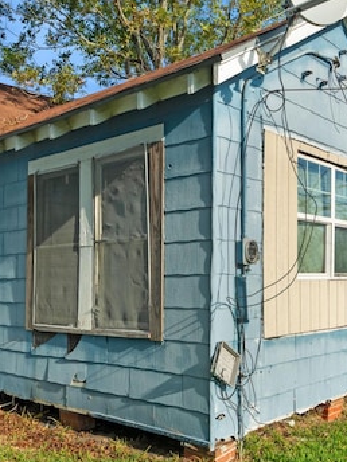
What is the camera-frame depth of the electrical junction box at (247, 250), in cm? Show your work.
Edges: (248, 237), (248, 266)
Actual size across the line of sight: about 23.3 cm
Size in the image = 266 - 237 = 29 px
Focal length: about 560 px
Distance from the camera = focal length * actual size / size in the image = 560 * 23.3 / 29 = 449.9 cm
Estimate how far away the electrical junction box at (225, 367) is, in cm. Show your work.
Edges: (228, 343), (220, 383)
Actual size across the line of sight: about 30.8 cm
Size in the image = sqrt((228 - 220)^2 + (383 - 343)^2) = 41 px
Distance from the camera = focal length * actual size / size in the image = 560 * 30.8 / 41 = 420.7 cm
